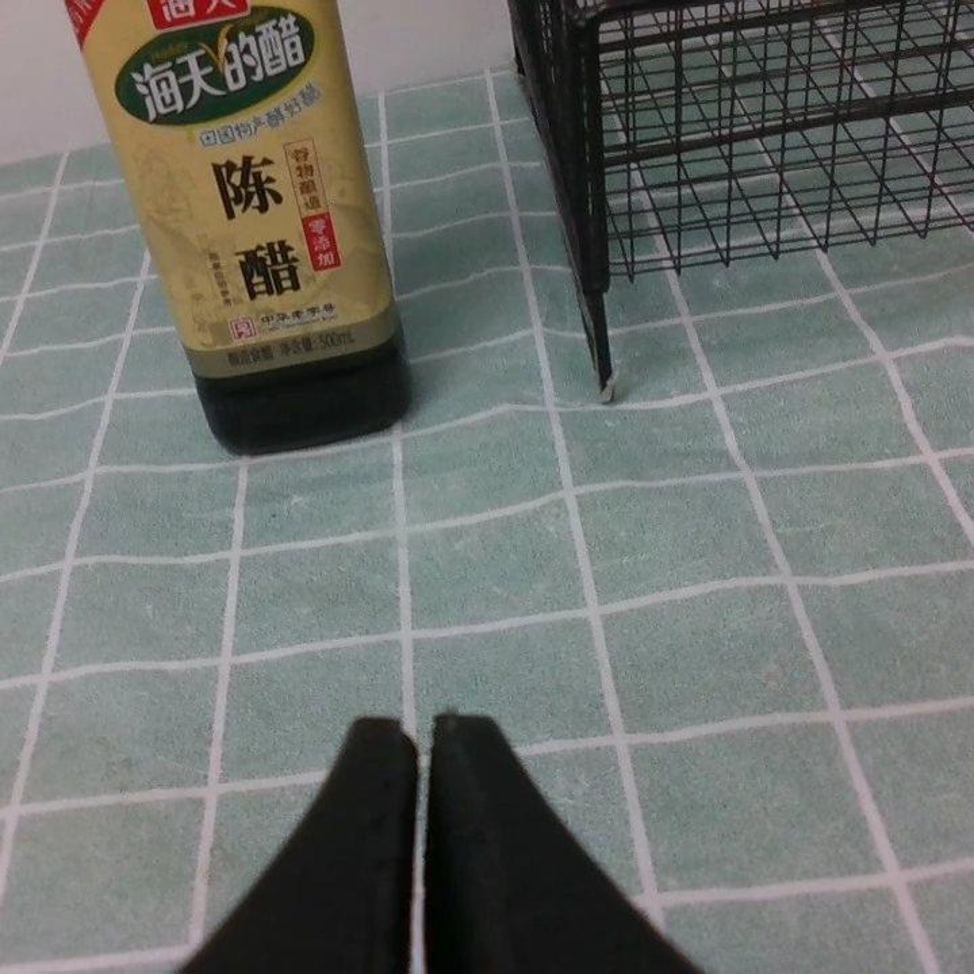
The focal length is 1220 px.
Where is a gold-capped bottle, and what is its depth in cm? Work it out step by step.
Location: (261, 230)
Opposite edges: (143, 232), (371, 187)
Apparent size = sqrt((371 - 143)**2 + (232 - 187)**2) = 232 px
Physical size ~ 6.7 cm
Distance from the camera = focal length * physical size / apparent size = 1220 * 6.7 / 232 = 35.2 cm
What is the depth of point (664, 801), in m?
0.294
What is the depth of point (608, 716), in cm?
31.5
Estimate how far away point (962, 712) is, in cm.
30.0
